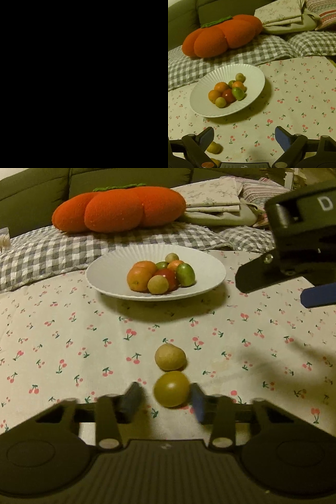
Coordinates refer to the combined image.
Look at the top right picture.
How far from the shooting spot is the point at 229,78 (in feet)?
1.28

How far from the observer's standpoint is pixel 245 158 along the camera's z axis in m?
0.20

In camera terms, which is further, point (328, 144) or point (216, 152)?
point (216, 152)

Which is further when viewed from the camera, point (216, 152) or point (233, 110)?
point (233, 110)

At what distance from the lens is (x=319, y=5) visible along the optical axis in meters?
0.46

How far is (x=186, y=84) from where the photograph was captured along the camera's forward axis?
439 millimetres

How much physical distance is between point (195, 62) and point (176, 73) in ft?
0.33

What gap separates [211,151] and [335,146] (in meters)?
0.22

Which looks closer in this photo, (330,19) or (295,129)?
(295,129)

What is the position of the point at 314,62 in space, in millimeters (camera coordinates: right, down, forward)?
(206, -74, 376)

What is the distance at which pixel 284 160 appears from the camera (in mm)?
58

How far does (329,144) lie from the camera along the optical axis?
0.07 metres

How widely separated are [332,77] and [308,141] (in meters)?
0.31

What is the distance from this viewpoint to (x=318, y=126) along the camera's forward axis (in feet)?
0.72

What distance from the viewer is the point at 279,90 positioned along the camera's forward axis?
326 mm

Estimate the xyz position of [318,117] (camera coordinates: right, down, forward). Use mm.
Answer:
(146, 68, 235)

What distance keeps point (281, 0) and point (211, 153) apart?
76.1 cm
